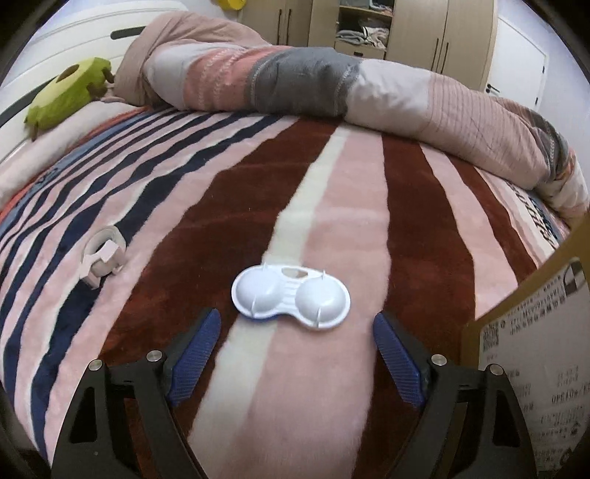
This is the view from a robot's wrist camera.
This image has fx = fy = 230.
The z-distance from the camera to the pale pink tape dispenser at [103, 254] is 11.9 centimetres.
The z-distance from the camera to the white double-domed plastic case at [291, 297] is 11.5 centimetres.
The z-distance from the camera to the spot at pixel [382, 437] is 7.5 centimetres.
The z-distance from the camera to the spot at pixel [411, 369] is 6.6 centimetres.
The z-distance from the camera to the spot at pixel [237, 280] is 12.1 centimetres.
The z-distance from the camera to the spot at pixel [222, 88] is 34.4 centimetres.
Along the camera's viewing axis, the spot at pixel [376, 328] is 10.5 centimetres out.
